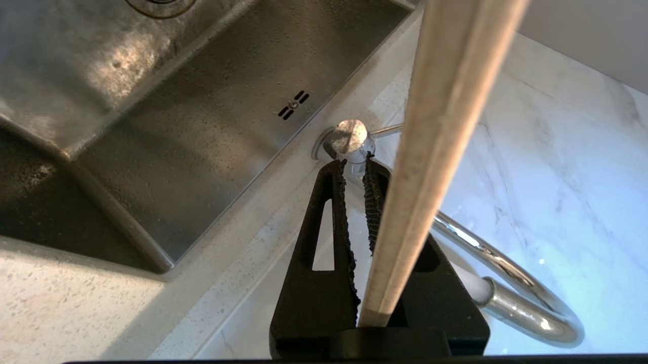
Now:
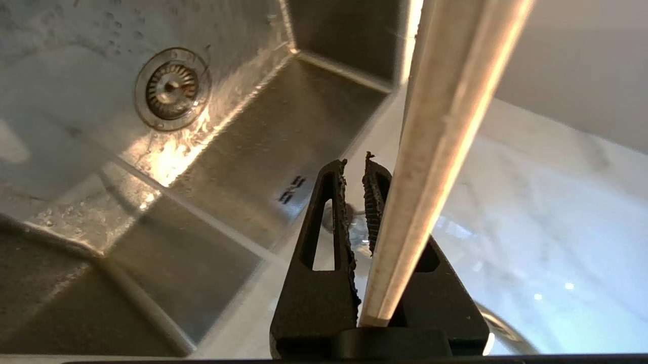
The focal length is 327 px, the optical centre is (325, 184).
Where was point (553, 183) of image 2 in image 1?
[576, 132]
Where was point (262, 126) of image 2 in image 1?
[264, 31]
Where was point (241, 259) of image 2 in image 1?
[231, 175]
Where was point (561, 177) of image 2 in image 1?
[586, 127]
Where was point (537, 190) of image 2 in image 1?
[559, 138]
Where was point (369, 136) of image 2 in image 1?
[386, 56]
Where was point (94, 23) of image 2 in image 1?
out of view
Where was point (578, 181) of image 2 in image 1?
[604, 133]
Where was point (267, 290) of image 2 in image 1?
[257, 214]
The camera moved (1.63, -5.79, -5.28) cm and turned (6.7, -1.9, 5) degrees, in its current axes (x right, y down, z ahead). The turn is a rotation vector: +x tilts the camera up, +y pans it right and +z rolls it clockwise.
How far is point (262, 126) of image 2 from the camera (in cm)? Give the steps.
Same point in image 1: (264, 31)
Lens distortion: small
Corrected for the turn = (264, 31) rotated by (-6.7, 1.9, -5) degrees = (267, 81)
Parallax in y = 81 - 126 = -45 px
Pixels from centre = 81 - 184 = -103 px
Depth = (focal length * move down - pixels from centre * move ahead) / parallax = (327 * (-5.79) - (-103) * (-5.28)) / (-45) = (-1893.33 - 543.84) / (-45) = -2437.17 / (-45) = 54.2 cm
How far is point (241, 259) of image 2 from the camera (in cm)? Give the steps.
Same point in image 1: (231, 175)
Lens distortion: small
Corrected for the turn = (231, 175) rotated by (-6.7, 1.9, -5) degrees = (243, 221)
Parallax in y = 221 - 259 = -38 px
Pixels from centre = 221 - 184 = 37 px
Depth = (focal length * move down - pixels from centre * move ahead) / parallax = (327 * (-5.79) - 37 * (-5.28)) / (-38) = (-1893.33 - (-195.36)) / (-38) = -1697.97 / (-38) = 44.7 cm
